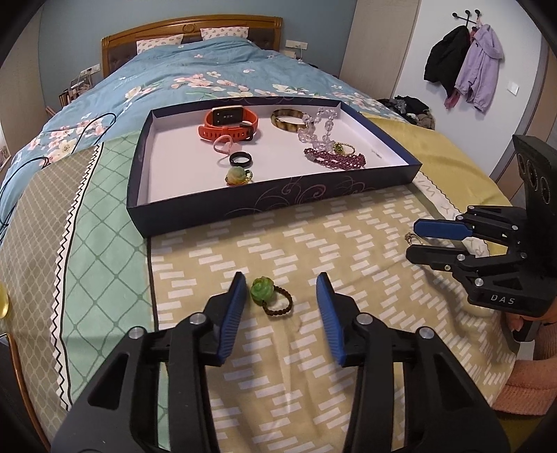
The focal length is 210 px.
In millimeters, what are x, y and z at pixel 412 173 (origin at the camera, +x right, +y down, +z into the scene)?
(160, -62, 219)

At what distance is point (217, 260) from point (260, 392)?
87mm

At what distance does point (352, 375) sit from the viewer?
0.098 m

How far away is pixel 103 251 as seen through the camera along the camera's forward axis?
4.74 inches

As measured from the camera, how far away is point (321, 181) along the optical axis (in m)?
0.165

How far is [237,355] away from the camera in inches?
3.90

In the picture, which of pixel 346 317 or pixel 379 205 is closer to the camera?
pixel 346 317

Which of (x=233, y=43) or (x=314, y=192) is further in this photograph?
(x=233, y=43)

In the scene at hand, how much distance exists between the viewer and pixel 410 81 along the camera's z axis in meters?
1.334

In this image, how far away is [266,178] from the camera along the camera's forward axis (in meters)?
0.194

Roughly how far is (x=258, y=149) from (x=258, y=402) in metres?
0.225

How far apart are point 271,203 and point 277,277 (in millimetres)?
58

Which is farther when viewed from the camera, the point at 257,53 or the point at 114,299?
the point at 257,53

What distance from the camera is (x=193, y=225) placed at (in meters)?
0.148

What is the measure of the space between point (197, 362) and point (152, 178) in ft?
0.579

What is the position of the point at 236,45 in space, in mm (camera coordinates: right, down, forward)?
(-365, -1460, 1270)

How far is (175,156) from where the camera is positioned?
0.657ft

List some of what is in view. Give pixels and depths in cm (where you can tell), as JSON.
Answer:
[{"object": "bed cover", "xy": [347, 243], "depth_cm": 16.1}, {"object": "green ring", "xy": [269, 296]}, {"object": "box", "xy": [244, 206], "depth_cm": 15.4}]
